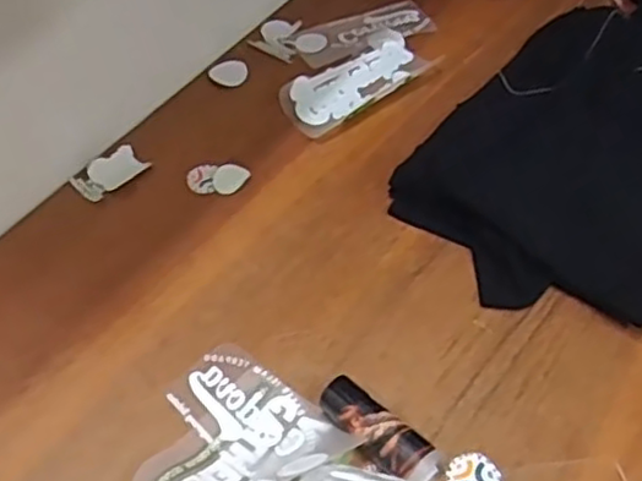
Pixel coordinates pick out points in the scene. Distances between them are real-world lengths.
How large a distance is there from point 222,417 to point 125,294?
0.218 metres

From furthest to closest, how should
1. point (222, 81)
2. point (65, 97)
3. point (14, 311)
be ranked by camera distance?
point (222, 81) > point (65, 97) > point (14, 311)

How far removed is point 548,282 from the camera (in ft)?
3.155

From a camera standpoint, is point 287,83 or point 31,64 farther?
point 287,83

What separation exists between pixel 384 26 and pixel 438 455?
80.8 cm

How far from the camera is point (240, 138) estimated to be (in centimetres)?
118.6

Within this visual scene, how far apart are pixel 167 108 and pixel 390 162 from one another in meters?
0.385

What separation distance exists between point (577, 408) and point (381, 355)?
8.83 inches

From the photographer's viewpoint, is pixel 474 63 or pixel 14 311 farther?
pixel 474 63

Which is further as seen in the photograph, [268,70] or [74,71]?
[268,70]

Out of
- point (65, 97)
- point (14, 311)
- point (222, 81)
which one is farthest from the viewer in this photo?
point (222, 81)

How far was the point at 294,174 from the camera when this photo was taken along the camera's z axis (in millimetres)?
1142

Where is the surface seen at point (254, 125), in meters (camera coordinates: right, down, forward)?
(-0.103, -0.178, 1.208)

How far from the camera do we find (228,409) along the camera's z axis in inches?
34.59

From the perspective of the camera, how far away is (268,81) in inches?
50.47

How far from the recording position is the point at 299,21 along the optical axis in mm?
1372

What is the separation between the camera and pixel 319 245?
40.93 inches

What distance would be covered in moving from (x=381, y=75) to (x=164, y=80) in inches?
13.92

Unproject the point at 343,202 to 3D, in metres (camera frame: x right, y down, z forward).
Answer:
(0.032, -0.053, 1.092)

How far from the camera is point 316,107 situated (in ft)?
3.999

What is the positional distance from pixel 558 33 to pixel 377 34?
29.8 cm

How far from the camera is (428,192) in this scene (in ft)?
3.389

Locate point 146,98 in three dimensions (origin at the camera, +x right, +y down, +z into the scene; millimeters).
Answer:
(-280, -228, 1253)
